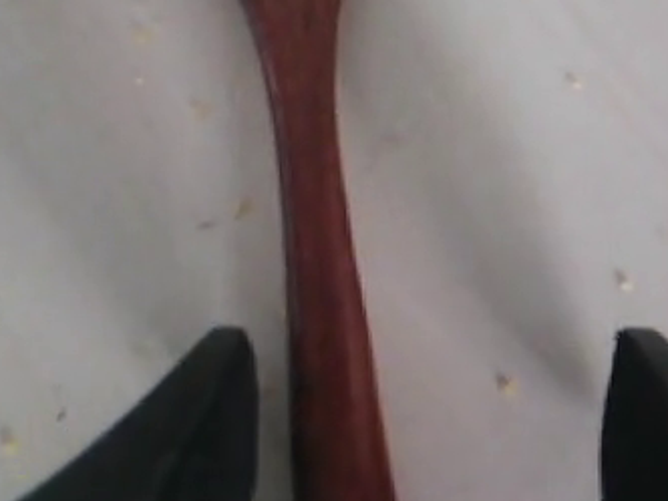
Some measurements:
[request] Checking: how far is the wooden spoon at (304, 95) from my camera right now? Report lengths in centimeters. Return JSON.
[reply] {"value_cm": 14}
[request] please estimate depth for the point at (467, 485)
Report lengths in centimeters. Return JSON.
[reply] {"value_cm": 13}
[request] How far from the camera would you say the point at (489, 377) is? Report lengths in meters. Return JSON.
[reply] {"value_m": 0.14}
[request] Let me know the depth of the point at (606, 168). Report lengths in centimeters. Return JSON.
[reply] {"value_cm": 14}
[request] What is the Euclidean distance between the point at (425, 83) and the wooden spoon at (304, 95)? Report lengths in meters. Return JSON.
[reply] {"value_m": 0.02}
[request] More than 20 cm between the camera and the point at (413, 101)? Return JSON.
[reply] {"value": false}
